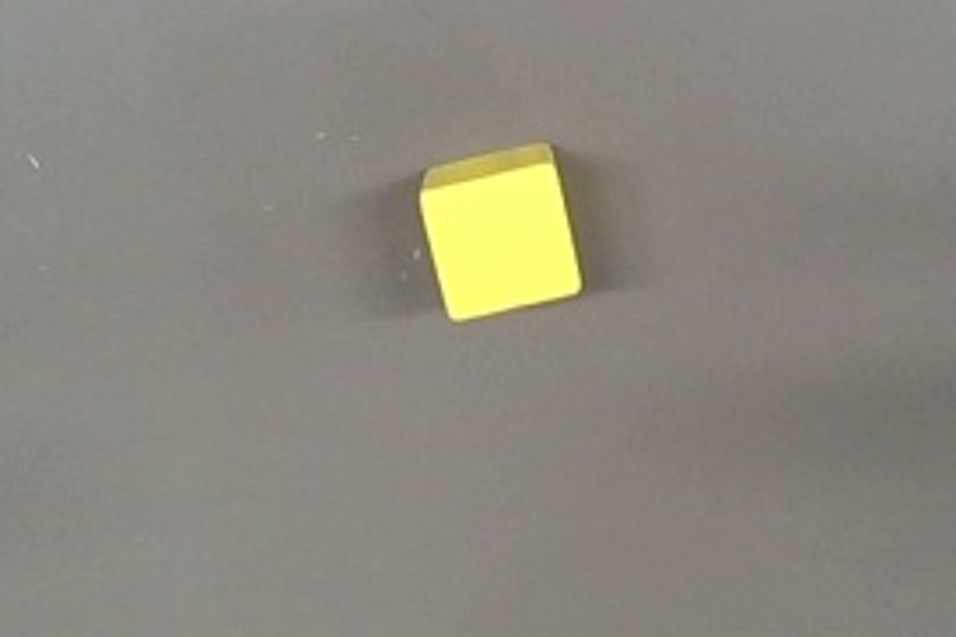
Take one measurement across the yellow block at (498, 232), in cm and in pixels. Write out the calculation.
Physical size ≈ 4.8 cm
Endpoints: (433, 247), (566, 217)
Size in pixels = √((566 − 433)² + (247 − 217)²) = 136 px
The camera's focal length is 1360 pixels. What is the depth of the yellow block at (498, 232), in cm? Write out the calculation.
Depth = focal length × physical size / size in pixels = 1360 × 4.8 / 136 = 48.0 cm
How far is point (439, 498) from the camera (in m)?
0.559
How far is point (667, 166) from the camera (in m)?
0.527
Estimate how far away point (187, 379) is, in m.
0.545
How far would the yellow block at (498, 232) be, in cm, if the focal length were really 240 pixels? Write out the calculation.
Depth = focal length × physical size / size in pixels = 240 × 4.8 / 136 = 8.5 cm
